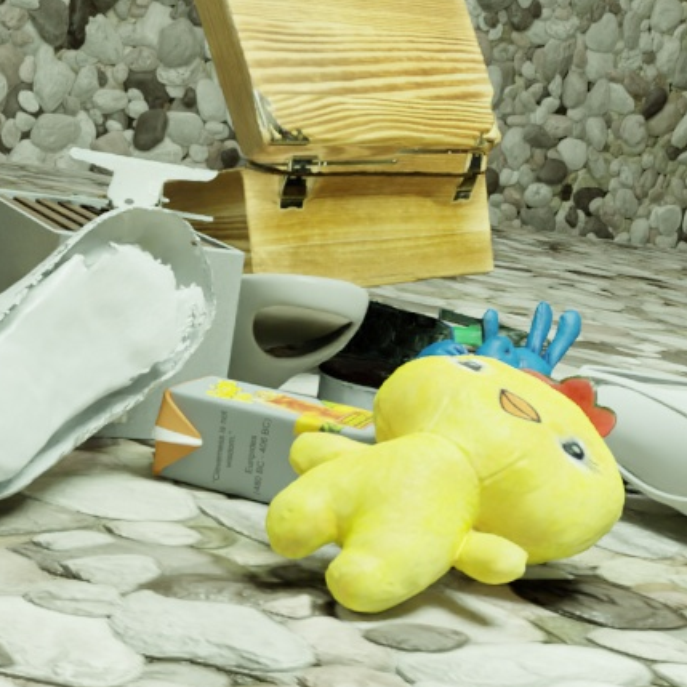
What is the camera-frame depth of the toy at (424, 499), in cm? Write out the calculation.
Opposite edges: (265, 531), (613, 454)
Real size across the view ≈ 17.0 cm
Apparent size = √((613 - 265)² + (531 - 454)²) = 356 px
Focal length ≈ 1470 px
Distance = focal length × real size / apparent size = 1470 × 17.0 / 356 = 70.2 cm
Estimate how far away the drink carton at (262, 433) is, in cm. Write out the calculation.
Opposite edges: (163, 396), (370, 443)
Real size across the view ≈ 11.5 cm
Apparent size = √((370 - 163)² + (443 - 396)²) = 212 px
Distance = focal length × real size / apparent size = 1470 × 11.5 / 212 = 79.7 cm
